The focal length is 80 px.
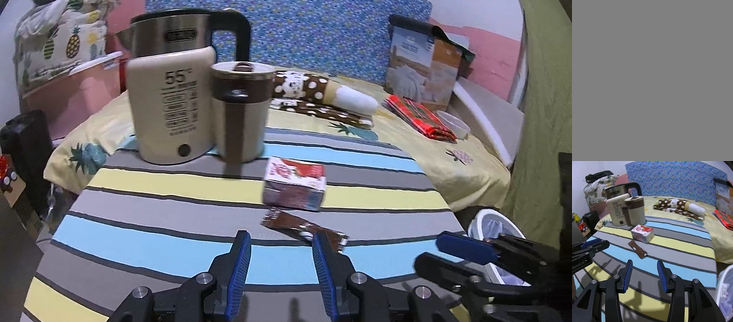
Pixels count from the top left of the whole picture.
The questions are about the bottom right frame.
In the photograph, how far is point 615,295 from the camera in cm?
4.7

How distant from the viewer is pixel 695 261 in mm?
197

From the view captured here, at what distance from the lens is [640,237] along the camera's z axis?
0.26 meters

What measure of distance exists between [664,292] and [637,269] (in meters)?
0.09

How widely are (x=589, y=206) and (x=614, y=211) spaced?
1.18 metres

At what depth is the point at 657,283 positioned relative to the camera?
162 millimetres

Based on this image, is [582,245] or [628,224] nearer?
[582,245]

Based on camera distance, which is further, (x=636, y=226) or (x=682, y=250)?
(x=636, y=226)

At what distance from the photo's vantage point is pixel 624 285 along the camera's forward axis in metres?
0.07

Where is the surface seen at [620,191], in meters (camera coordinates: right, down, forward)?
(-0.143, -0.238, 0.278)

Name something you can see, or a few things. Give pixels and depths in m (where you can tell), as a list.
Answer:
- small red-and-white carton (642, 233): 0.258 m
- white lined bin (730, 285)
- flat brown wrapper (637, 249): 0.230 m

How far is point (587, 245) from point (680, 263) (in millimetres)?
246

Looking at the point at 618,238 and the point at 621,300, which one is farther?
the point at 618,238

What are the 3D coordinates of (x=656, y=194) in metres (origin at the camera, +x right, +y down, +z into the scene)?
(0.098, -0.834, 1.187)

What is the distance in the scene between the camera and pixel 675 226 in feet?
1.10

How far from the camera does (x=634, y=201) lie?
0.888 ft

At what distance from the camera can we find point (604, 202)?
0.82 meters

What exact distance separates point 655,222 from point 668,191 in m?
1.07
